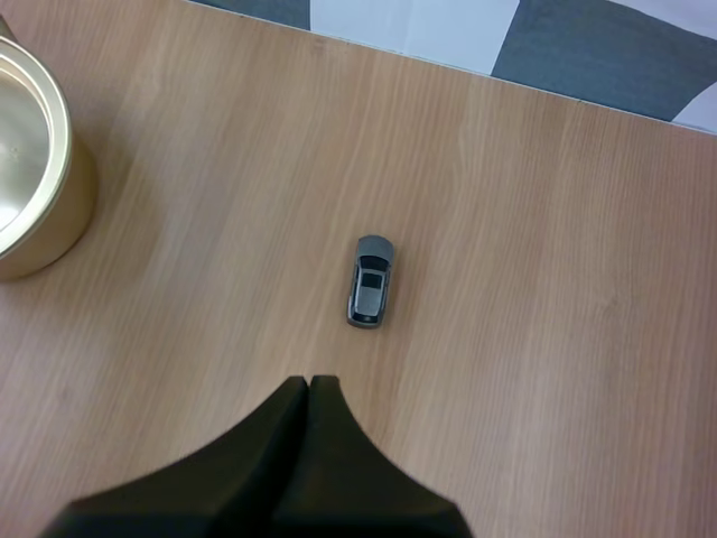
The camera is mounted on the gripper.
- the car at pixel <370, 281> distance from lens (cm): 30
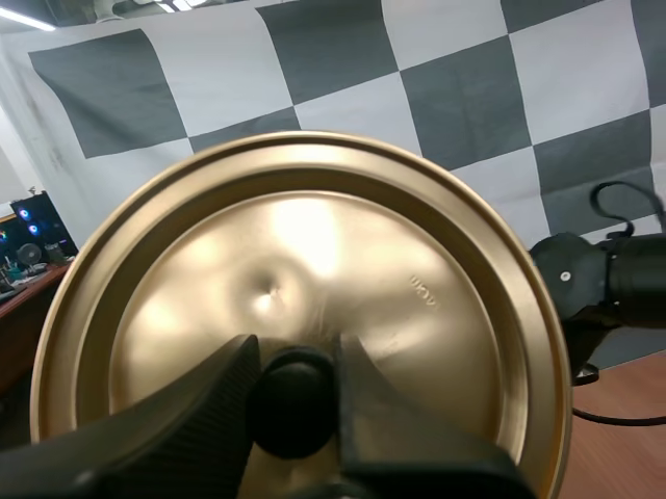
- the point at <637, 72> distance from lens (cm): 54
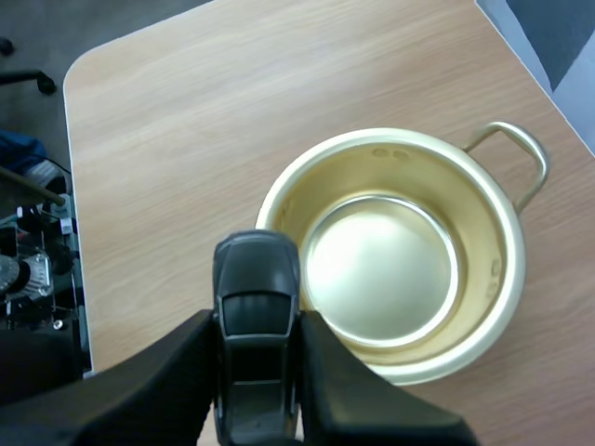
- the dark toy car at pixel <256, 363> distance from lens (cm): 10
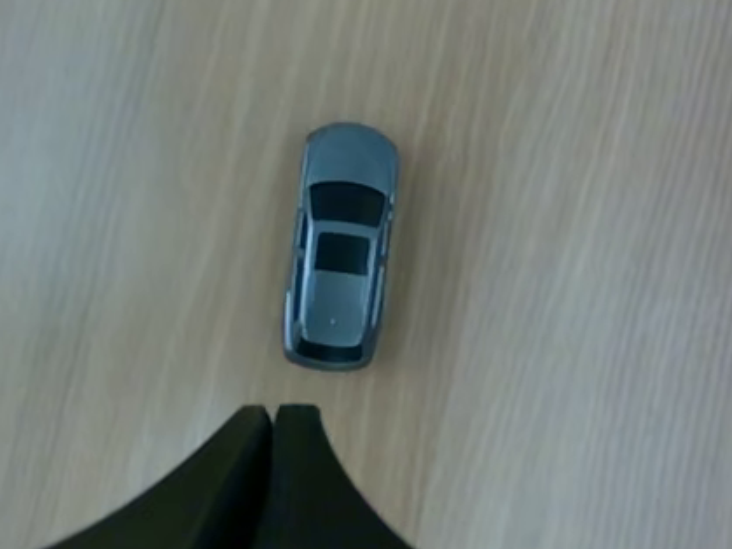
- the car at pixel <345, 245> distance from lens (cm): 18
